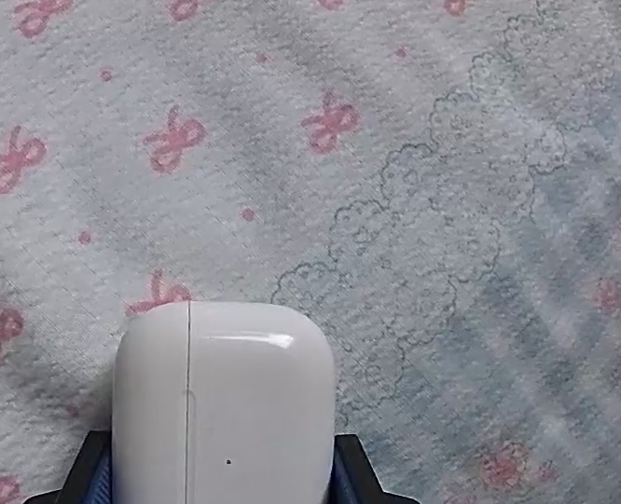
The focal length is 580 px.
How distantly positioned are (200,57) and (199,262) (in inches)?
1.97

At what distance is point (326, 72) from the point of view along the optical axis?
141 mm

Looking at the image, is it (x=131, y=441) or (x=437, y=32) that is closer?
(x=131, y=441)

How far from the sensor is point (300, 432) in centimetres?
10.4

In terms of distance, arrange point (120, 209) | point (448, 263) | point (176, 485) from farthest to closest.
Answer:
point (448, 263) → point (120, 209) → point (176, 485)

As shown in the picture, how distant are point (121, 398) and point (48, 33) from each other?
88 mm

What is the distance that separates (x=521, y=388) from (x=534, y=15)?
113 mm

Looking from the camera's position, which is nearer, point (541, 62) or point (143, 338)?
point (143, 338)

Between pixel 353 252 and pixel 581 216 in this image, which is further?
pixel 581 216

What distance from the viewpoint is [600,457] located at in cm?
16.0

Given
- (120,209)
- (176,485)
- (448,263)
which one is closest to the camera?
(176,485)

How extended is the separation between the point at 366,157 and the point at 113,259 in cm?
6.6

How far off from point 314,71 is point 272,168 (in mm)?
28

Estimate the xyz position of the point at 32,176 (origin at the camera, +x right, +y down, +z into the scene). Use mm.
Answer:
(-61, -18, 118)

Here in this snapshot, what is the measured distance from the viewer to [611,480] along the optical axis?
16.1 cm

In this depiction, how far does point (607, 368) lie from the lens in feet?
0.530

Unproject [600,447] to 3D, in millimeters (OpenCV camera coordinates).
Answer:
(95, 59, 160)

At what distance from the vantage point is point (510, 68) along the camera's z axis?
15.7cm

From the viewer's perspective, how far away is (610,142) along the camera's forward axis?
0.546 ft

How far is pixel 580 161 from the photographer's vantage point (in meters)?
0.162

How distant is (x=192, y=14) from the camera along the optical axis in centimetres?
13.2

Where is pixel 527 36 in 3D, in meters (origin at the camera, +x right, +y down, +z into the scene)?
(0.068, -0.066, 0.160)

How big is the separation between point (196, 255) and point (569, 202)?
0.358 ft
